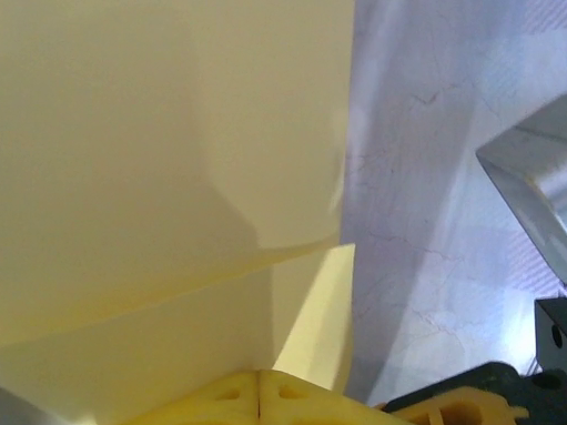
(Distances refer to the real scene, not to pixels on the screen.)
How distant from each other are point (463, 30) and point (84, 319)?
0.634ft

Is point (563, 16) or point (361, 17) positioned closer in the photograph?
point (361, 17)

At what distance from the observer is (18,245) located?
0.057 metres

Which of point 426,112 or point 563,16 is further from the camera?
point 563,16

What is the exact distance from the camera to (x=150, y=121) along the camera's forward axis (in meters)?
0.073

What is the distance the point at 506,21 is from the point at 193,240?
9.63 inches

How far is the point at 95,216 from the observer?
66 mm

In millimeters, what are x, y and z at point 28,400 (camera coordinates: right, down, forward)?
(-37, 27, 59)

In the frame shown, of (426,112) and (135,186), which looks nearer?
(135,186)

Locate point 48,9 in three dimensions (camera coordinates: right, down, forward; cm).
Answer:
(-3.3, -2.8, 5.9)

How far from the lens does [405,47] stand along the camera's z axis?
15.0 centimetres

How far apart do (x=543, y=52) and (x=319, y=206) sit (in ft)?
1.027

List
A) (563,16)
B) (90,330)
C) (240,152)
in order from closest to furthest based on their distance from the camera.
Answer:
1. (90,330)
2. (240,152)
3. (563,16)

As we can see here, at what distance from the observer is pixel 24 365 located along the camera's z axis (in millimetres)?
59

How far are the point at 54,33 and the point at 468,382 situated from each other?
12.4cm

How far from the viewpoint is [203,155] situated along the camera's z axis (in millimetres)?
83

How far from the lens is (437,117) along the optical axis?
0.179 meters

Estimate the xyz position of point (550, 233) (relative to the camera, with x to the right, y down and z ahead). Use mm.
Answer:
(49, 4, 83)

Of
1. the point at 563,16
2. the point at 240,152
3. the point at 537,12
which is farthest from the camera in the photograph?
the point at 563,16

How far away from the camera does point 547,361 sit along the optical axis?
13.1cm

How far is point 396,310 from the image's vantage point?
0.532 ft

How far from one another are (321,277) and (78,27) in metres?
0.074

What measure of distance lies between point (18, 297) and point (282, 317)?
0.057 meters
